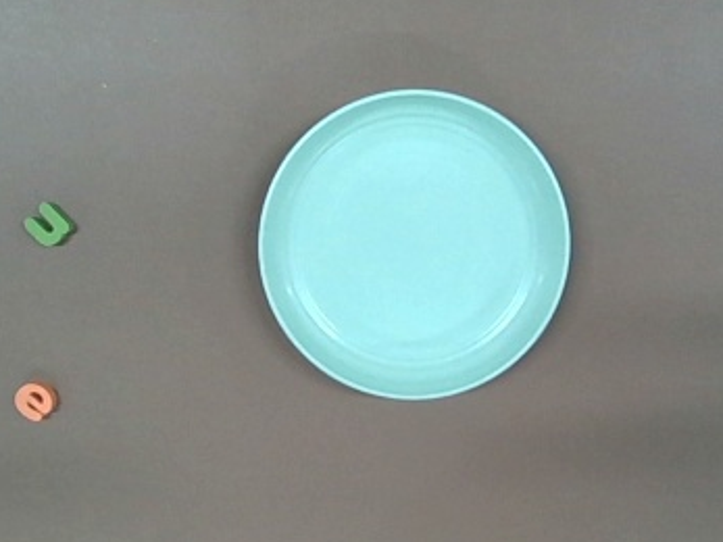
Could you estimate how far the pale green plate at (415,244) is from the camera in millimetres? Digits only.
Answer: 537
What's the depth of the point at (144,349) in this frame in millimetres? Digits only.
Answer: 559
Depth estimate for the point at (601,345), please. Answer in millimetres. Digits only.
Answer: 547
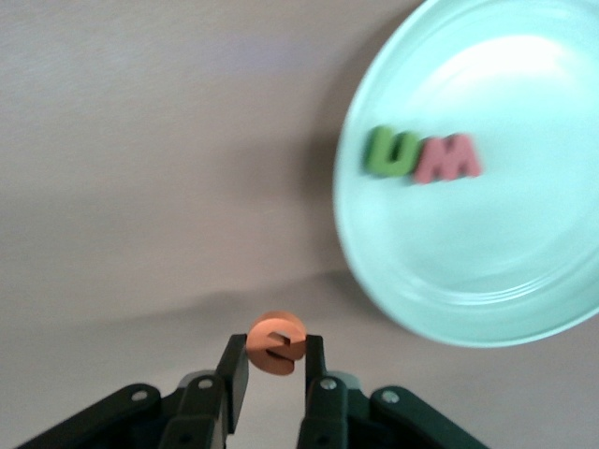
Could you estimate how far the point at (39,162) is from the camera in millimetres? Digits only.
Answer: 179
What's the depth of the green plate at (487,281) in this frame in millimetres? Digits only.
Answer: 219
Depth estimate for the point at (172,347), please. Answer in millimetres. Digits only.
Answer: 218
